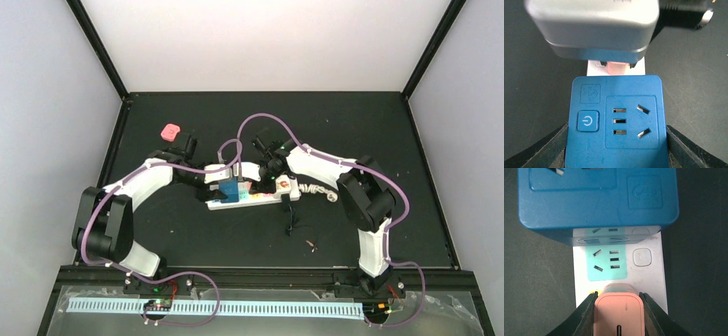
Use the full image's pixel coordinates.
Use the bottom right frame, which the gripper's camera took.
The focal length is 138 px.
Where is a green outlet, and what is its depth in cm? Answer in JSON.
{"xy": [608, 260], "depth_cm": 11.7}
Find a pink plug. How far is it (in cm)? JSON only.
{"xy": [619, 315], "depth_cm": 7.3}
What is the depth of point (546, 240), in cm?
14.7
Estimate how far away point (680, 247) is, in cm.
14.7
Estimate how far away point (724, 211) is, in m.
0.150
